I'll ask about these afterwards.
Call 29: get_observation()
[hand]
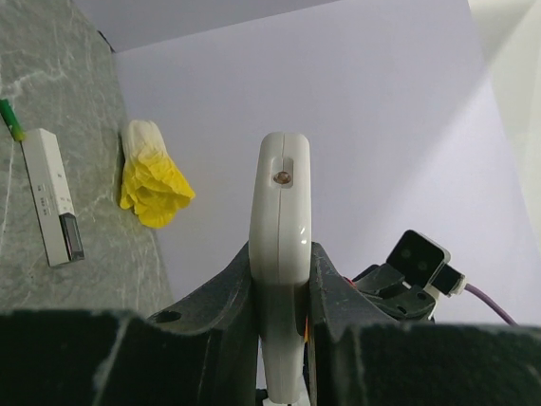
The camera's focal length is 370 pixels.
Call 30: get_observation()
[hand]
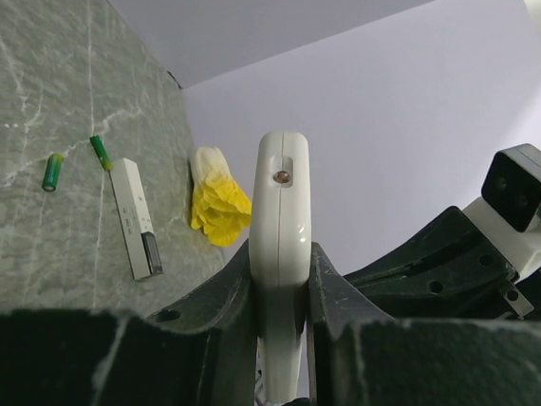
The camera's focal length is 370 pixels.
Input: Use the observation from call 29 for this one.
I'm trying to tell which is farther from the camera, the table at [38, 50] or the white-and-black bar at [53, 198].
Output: table
